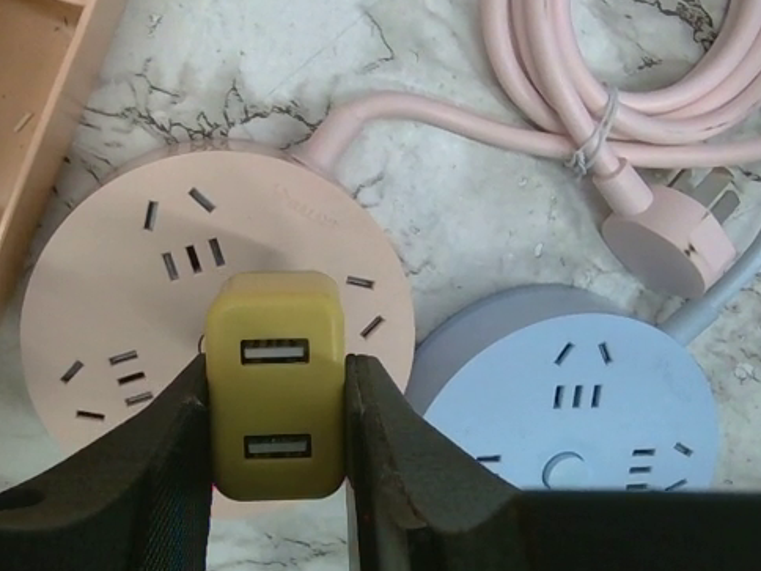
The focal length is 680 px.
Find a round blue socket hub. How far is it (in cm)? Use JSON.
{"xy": [554, 386], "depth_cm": 20.6}
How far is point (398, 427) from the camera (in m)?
0.100
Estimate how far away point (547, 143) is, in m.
0.206
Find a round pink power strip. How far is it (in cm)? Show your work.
Pixel: (206, 214)
Edge pixels: (21, 320), (391, 248)
Size in the image = sqrt((391 - 21)**2 + (320 - 248)**2) = 377 px
Physical size ~ 10.0 cm
Depth = focal length * physical size / size in the image = 680 * 10.0 / 377 = 18.0 cm
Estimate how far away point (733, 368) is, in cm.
25.0
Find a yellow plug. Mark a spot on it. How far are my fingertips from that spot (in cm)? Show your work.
Where the fingertips would meet: pixel (284, 370), depth ~ 14.9 cm
Yellow plug: pixel (275, 312), depth ~ 12.4 cm
Forward = object depth - fingertip depth = 12.4 - 14.9 = -2.5 cm
Right of the fingertips ~ 0.0 cm
Down from the fingertips ~ -1.4 cm
Straight-line distance = sqrt(forward**2 + right**2 + down**2) = sqrt((-2.5)**2 + 0.0**2 + (-1.4)**2) = 2.9 cm
